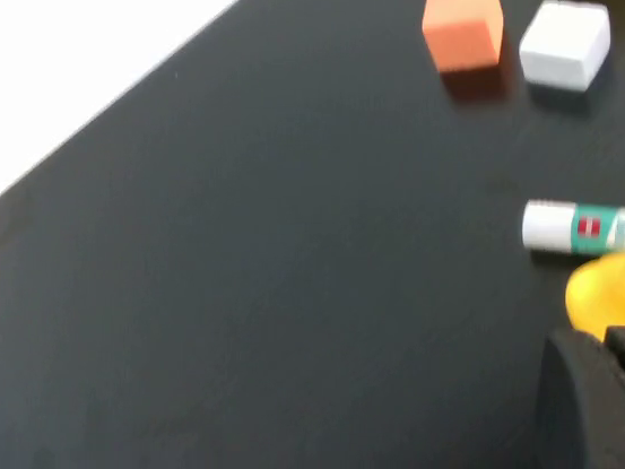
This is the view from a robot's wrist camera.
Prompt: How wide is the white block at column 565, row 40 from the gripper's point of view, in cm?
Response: 4.6 centimeters

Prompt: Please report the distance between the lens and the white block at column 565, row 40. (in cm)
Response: 35.7 centimeters

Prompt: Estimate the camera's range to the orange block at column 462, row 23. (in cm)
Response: 38.4 centimeters

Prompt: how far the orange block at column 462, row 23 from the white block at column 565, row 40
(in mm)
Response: 57 millimeters

